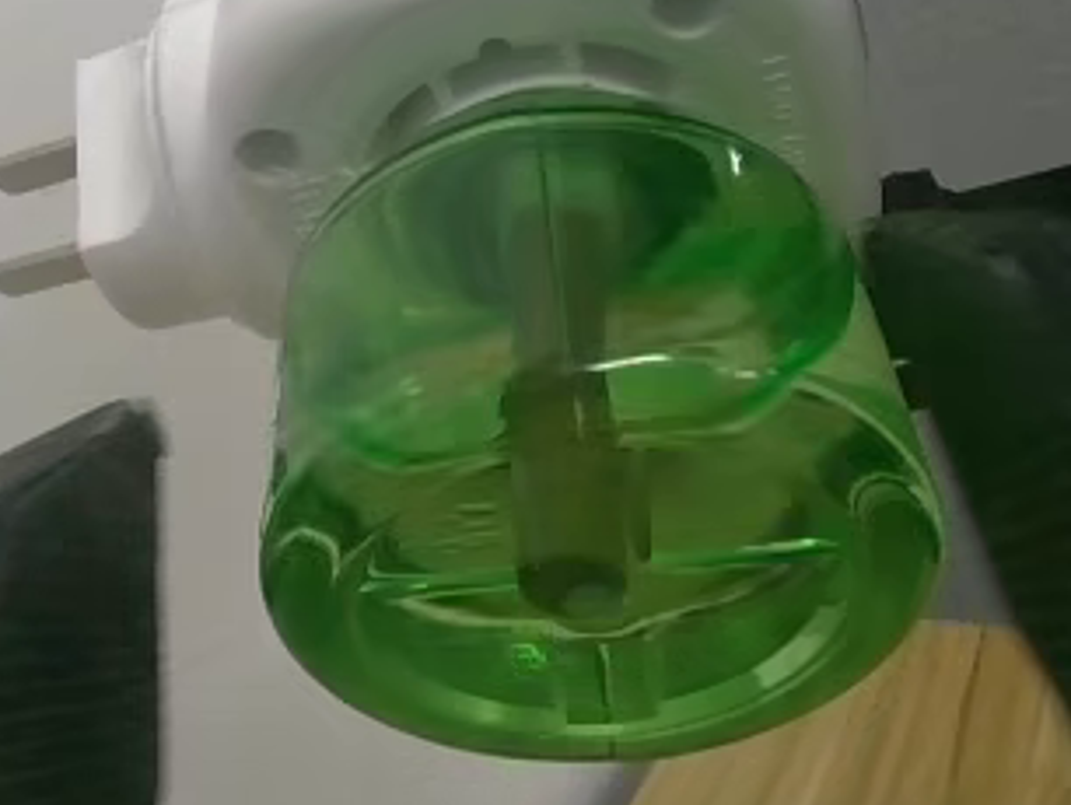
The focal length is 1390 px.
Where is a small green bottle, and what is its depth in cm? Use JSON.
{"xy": [603, 495], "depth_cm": 9.6}
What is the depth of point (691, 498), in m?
0.10
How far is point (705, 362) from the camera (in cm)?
9.3
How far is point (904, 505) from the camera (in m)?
0.10
